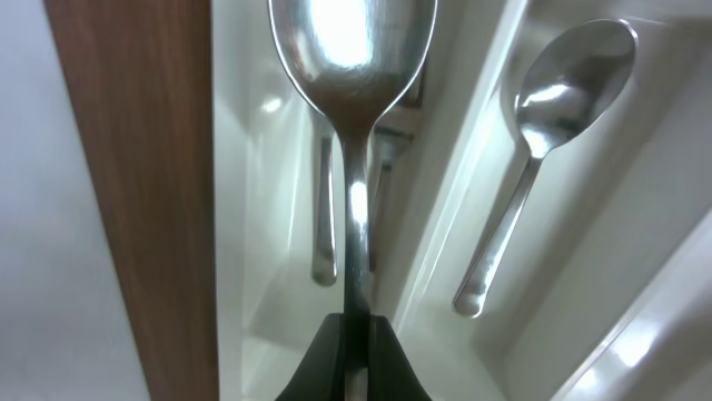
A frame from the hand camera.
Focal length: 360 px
What's farther from the viewpoint: the spot at pixel (467, 296) or the spot at pixel (94, 209)? Answer: spot at pixel (94, 209)
How far back from the lens is the spot at pixel (129, 94)? (in millimetres) A rough figure will do. Just the number. Answer: 248
What's the range from the camera to the spot at pixel (508, 181)? (in millimetres) A rough figure will do. Just the number. Answer: 207
If I drew a straight line from the spot at pixel (129, 94) to the spot at pixel (672, 309), how long would it be? (in millimetres) A rough figure will do. Just the number. Answer: 381
depth of the spot at pixel (672, 309)
(in millimetres) A rough figure will do. Just the number. Answer: 222
How far do you reckon the spot at pixel (665, 77) is from the spot at pixel (508, 181)? (in millimetres) A rough figure will do. Just the number. Answer: 83
From this vantage point, how far off is the spot at pixel (537, 80)? (in millimetres) A rough figure will do. Just the number. Answer: 172
